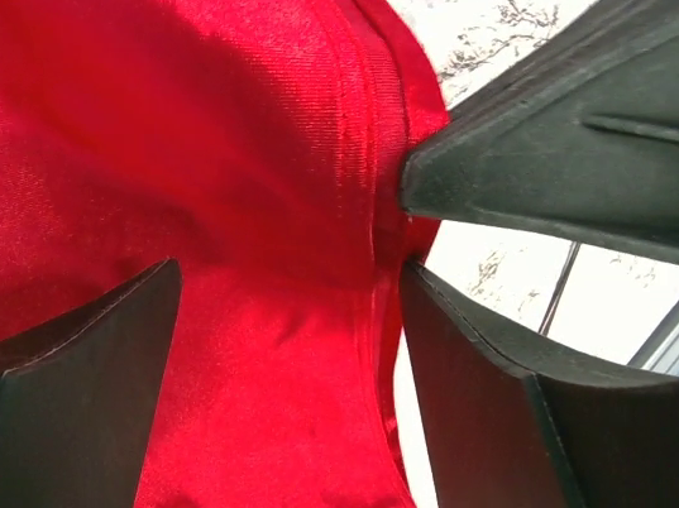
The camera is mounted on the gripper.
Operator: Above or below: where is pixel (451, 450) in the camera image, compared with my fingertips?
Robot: Below.
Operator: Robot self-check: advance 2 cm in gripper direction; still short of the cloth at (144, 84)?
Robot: Yes.
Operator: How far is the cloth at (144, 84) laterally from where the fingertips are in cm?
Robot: Left 4.4 cm.
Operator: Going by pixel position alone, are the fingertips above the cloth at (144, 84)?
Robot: No.
